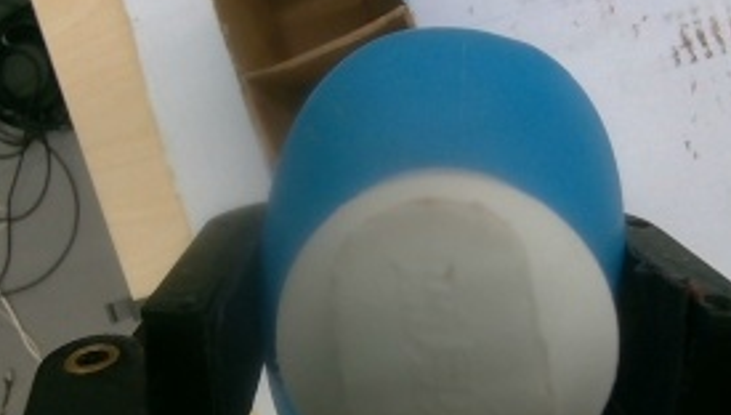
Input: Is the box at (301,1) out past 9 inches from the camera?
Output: Yes
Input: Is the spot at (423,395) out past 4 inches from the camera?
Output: No
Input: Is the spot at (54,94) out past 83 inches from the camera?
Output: No
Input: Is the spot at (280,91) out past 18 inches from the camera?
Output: No
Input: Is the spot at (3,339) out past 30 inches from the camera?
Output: Yes
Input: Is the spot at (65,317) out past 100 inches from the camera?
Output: No
